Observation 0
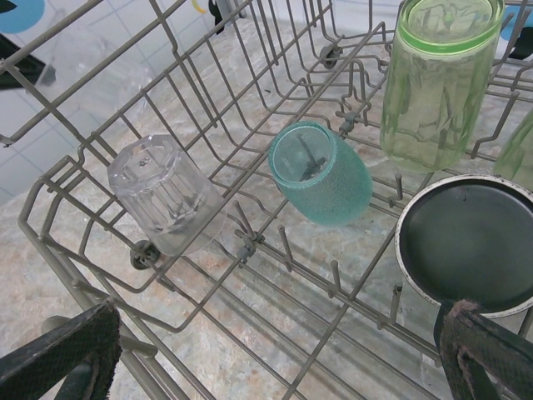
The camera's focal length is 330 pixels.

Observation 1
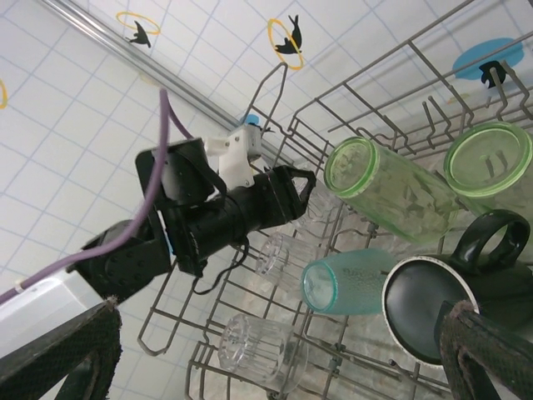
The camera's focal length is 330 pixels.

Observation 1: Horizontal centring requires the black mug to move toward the left.
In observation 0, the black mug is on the right.
